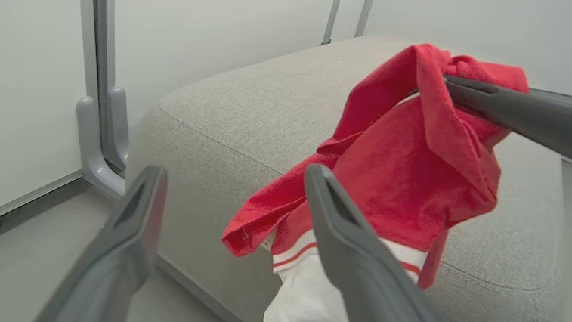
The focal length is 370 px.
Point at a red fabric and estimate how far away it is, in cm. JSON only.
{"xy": [408, 156], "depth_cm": 19.1}
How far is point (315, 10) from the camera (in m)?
1.395
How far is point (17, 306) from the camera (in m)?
0.592
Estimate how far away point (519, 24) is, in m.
1.171
